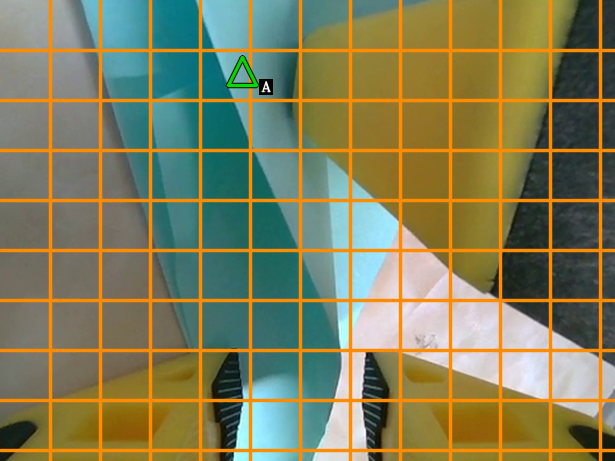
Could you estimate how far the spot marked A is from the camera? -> Looks like 0.081 meters.
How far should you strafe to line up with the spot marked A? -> Best guess: 0.009 meters to the left.
